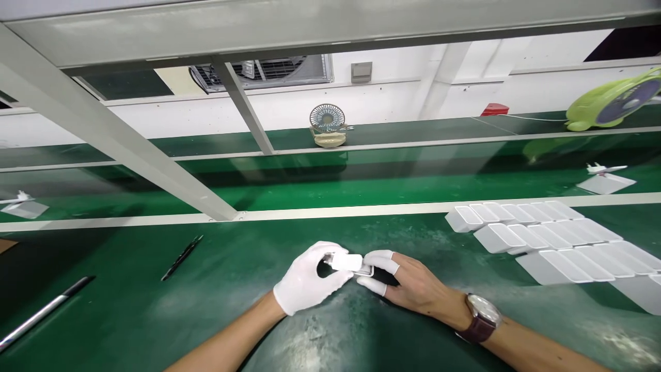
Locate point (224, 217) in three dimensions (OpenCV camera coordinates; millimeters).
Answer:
(-285, 103, 424)

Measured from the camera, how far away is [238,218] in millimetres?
452

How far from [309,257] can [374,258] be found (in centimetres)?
10.6

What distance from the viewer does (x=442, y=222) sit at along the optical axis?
1.304ft

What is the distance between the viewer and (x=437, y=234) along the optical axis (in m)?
0.37

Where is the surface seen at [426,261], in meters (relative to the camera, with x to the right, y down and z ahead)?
(0.188, 0.198, 0.326)

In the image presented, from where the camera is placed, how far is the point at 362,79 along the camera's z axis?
1699 millimetres

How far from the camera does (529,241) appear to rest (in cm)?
29.7

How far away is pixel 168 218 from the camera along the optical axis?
0.46 metres

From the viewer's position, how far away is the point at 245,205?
1.631 feet

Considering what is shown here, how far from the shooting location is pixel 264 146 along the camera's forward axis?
0.71 meters

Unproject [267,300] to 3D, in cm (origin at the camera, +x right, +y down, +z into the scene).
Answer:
(-10.3, 23.4, 25.3)

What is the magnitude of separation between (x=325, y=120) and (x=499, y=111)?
252.8 centimetres

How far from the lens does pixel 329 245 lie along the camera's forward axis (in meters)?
0.28
